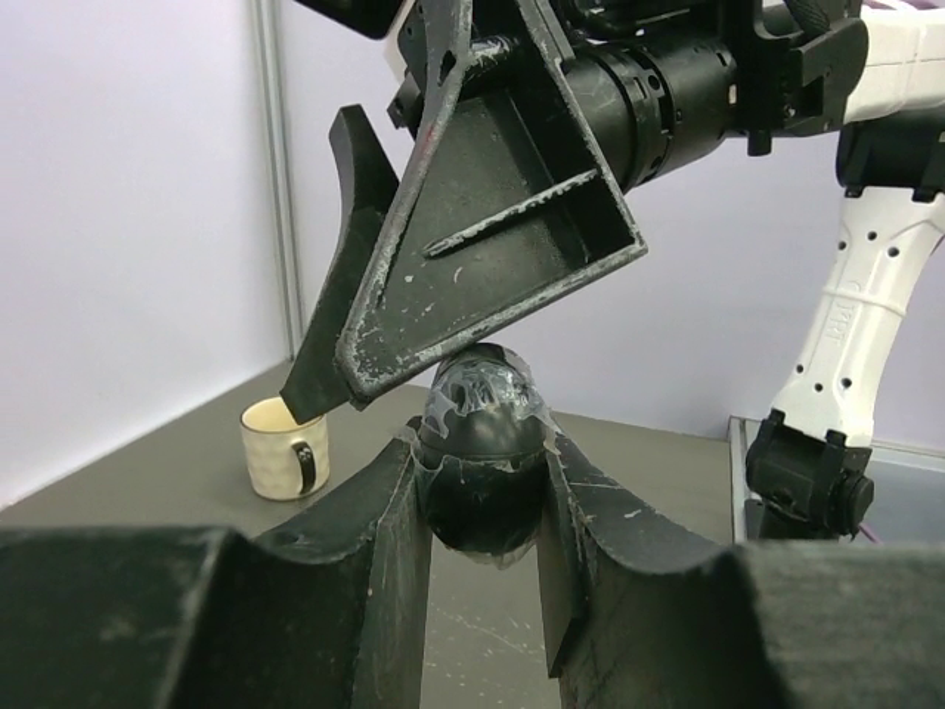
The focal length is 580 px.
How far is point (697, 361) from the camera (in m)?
0.804
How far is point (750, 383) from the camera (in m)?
0.790
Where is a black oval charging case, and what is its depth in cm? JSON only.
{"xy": [482, 479], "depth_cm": 11.1}
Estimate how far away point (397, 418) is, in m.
0.800
